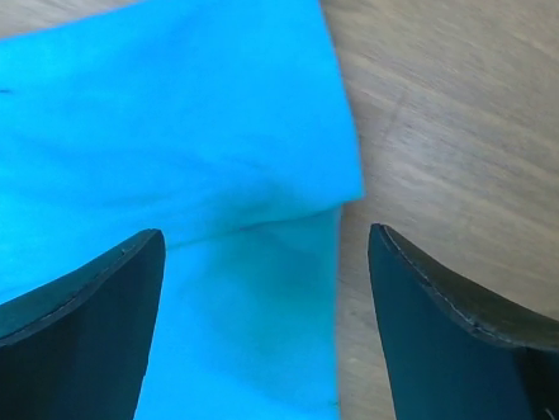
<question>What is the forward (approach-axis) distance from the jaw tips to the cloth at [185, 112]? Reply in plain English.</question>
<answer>In the gripper's forward direction, the gap from the tips to the cloth at [185, 112] measures 53mm.</answer>
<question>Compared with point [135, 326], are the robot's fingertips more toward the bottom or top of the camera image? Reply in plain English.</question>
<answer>The robot's fingertips are closer to the top edge than point [135, 326].</answer>
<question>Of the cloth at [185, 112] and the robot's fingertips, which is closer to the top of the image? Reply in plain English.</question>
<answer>The cloth at [185, 112] is nearer the top of the image than the robot's fingertips.</answer>
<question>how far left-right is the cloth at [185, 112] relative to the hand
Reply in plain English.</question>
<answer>In the left-right direction, the cloth at [185, 112] is displaced from the claw by 30mm left.</answer>
